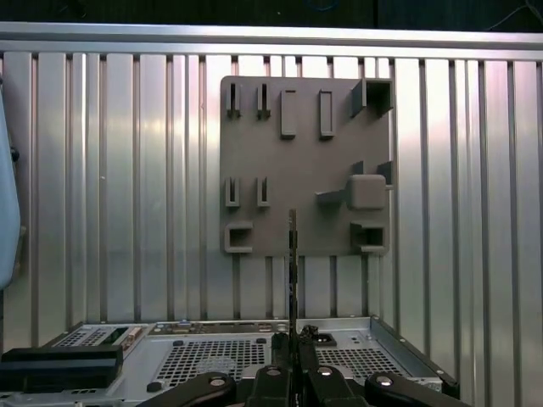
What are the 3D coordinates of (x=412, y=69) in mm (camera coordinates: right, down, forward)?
(181, -177, 424)

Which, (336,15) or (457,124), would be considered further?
(336,15)

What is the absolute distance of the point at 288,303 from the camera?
0.410 meters

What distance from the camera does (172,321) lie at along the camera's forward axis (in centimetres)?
40.0

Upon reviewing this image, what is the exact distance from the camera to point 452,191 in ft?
1.390

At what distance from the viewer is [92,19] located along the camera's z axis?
3.954ft

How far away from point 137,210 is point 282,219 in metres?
0.175

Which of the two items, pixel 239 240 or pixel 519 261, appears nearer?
pixel 239 240

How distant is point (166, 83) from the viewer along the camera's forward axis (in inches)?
16.03

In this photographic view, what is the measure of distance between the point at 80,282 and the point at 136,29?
31.1 centimetres

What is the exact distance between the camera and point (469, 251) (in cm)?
42.3

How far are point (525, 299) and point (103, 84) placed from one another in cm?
59.3

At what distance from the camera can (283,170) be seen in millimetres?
405

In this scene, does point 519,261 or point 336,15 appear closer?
point 519,261

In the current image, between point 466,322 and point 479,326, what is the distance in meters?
0.019

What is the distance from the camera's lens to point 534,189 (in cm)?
43.0

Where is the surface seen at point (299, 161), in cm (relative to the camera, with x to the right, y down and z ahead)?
(3.4, -5.6, 40.6)

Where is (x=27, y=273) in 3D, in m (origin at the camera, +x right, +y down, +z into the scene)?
(-0.285, 0.077, 0.390)

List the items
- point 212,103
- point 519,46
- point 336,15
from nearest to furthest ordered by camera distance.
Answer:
point 212,103, point 519,46, point 336,15

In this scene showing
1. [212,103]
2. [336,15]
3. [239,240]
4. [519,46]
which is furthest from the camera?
[336,15]

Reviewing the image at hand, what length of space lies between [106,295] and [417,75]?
18.47 inches

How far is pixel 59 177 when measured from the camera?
396mm

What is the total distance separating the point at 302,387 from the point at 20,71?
0.470 meters
